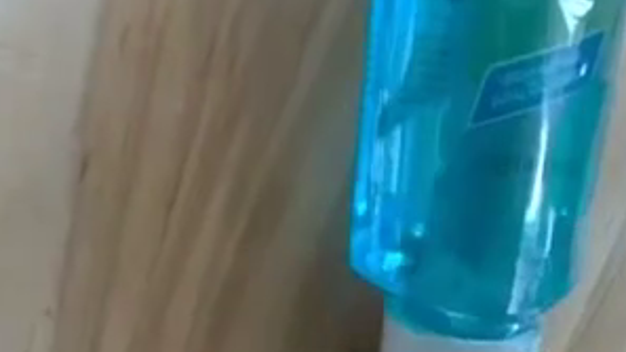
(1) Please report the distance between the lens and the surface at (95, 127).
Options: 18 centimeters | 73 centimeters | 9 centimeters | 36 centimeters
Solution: 9 centimeters
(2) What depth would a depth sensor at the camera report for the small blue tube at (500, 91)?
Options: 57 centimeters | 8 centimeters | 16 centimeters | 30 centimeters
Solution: 8 centimeters
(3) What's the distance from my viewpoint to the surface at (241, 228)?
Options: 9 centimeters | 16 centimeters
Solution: 9 centimeters
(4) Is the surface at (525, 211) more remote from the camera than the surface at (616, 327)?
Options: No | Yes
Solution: No
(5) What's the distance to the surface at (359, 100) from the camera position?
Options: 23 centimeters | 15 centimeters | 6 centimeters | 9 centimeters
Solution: 9 centimeters
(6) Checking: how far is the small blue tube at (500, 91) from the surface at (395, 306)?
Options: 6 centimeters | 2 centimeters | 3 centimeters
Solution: 3 centimeters
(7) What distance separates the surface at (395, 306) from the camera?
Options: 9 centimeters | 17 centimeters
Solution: 9 centimeters
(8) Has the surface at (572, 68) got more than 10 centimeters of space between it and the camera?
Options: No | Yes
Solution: No
